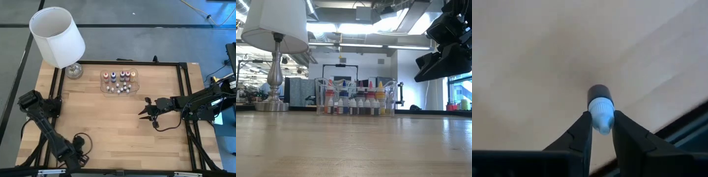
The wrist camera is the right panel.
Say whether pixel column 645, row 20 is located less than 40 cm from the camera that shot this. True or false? true
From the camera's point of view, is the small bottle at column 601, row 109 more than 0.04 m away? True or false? true
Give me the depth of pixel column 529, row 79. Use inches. 5.7 in
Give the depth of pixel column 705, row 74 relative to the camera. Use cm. 18.1 cm
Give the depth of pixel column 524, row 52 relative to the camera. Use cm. 13.7 cm
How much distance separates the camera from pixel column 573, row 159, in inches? 1.5 in
